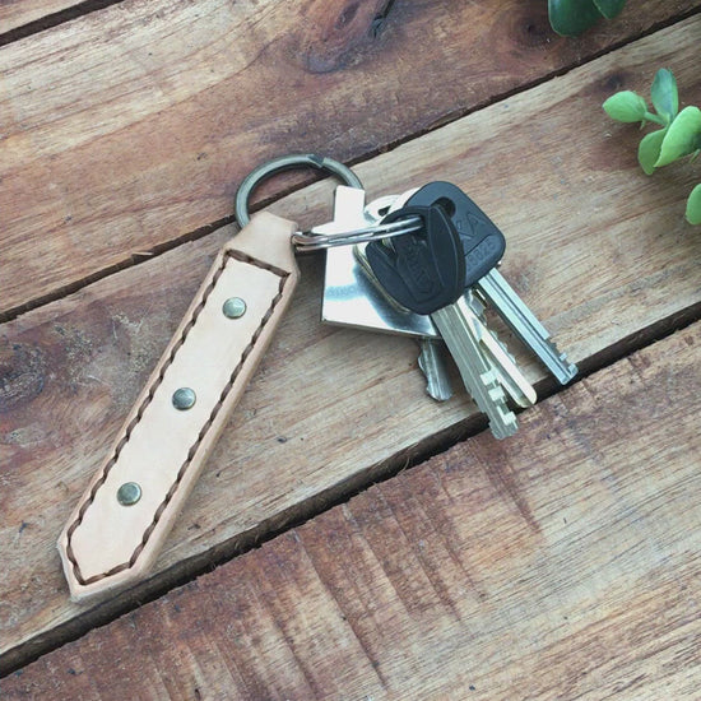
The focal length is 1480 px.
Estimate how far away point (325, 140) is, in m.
0.349
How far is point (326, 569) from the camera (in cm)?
31.6
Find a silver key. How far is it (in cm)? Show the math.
Location: (446, 306)
Edges: (395, 212), (513, 433)
Apparent size = sqrt((513 - 395)^2 + (433 - 212)^2) = 251 px
Actual size ≈ 5.4 cm
Distance from the camera = focal length * actual size / apparent size = 1480 * 5.4 / 251 = 31.8 cm
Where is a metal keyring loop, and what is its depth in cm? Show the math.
Location: (288, 166)
Edges: (236, 193), (342, 163)
Apparent size = sqrt((342 - 236)^2 + (193 - 163)^2) = 110 px
Actual size ≈ 2.5 cm
Distance from the camera = focal length * actual size / apparent size = 1480 * 2.5 / 110 = 33.6 cm
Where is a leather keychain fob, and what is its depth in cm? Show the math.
Location: (185, 400)
Edges: (82, 599), (315, 156)
Apparent size = sqrt((315 - 82)^2 + (599 - 156)^2) = 501 px
Actual size ≈ 10.7 cm
Distance from the camera = focal length * actual size / apparent size = 1480 * 10.7 / 501 = 31.6 cm
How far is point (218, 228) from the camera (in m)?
0.340
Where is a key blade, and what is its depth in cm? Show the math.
Location: (476, 368)
Edges: (445, 307), (509, 435)
Apparent size = sqrt((509 - 445)^2 + (435 - 307)^2) = 143 px
Actual size ≈ 3.1 cm
Distance from the camera = focal length * actual size / apparent size = 1480 * 3.1 / 143 = 32.1 cm
